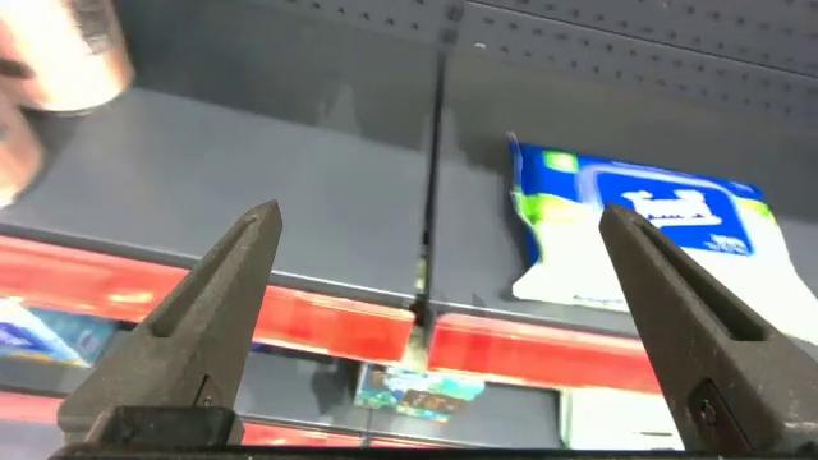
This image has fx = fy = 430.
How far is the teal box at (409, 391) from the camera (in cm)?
52.3
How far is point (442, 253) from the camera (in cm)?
28.1
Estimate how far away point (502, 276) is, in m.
0.28
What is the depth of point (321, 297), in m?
0.25
